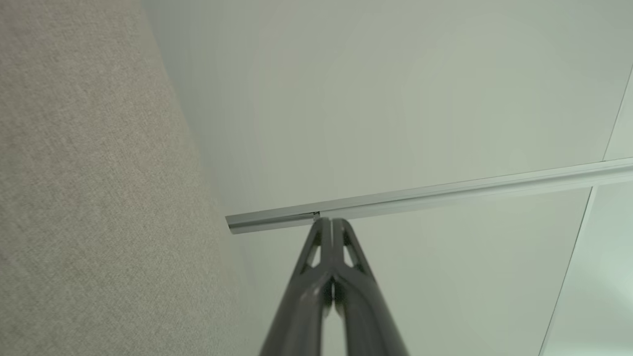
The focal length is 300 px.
Q: How far is the spot at pixel (361, 30) from me, looking through this camera in centimetres? Just the number.
A: 62.6
Q: i need the depth for the spot at pixel (476, 326)
I need it in centimetres. Just the number.
A: 101.0
Q: Depth order question: does the spot at pixel (500, 0) come after the spot at pixel (158, 144) going away from the camera? Write 1 for yes and 0 for no.
A: 1
Q: How far back from the lens is the spot at pixel (29, 60) in centimetres? Just the number.
A: 18.6
Q: camera to the spot at pixel (464, 306) distance pls
I need it in centimetres. Just the number.
A: 96.5
Q: Say whether the spot at pixel (401, 257) is located less than 200 cm from the camera that shot this. Write 1 for yes and 0 for no.
A: 1
